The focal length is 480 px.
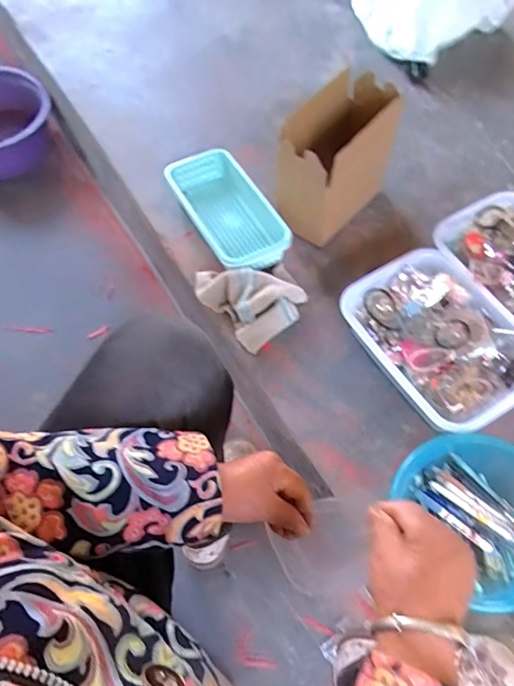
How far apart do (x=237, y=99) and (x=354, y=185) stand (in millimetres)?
465

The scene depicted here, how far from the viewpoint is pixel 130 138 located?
1.136m

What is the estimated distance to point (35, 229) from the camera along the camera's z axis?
126.3 centimetres

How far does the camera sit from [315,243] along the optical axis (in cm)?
90.9

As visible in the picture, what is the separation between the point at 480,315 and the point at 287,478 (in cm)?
46.3

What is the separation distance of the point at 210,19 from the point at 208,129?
272mm

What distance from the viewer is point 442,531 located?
0.300 metres

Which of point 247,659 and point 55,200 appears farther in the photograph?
point 55,200

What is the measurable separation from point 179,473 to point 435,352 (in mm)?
464

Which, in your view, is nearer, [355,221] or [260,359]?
[260,359]

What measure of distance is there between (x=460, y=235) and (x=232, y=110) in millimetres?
608

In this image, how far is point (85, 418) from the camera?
1.461 feet

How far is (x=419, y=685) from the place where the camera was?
0.242 metres

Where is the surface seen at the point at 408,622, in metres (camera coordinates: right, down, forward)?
(0.096, 0.177, 0.272)

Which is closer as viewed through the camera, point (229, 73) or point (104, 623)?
point (104, 623)

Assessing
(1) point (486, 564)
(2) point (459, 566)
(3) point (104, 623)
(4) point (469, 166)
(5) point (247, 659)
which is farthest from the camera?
(4) point (469, 166)

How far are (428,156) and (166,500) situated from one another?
3.062 feet

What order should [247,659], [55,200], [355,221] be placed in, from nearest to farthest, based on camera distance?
[247,659] < [355,221] < [55,200]

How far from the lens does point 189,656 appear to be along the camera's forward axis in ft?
1.013

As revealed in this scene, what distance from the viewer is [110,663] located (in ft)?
0.679

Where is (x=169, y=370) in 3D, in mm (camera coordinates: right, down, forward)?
(-83, 30, 459)

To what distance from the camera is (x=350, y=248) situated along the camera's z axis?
2.989ft

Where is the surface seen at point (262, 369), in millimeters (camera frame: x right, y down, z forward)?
(10, 50, 777)
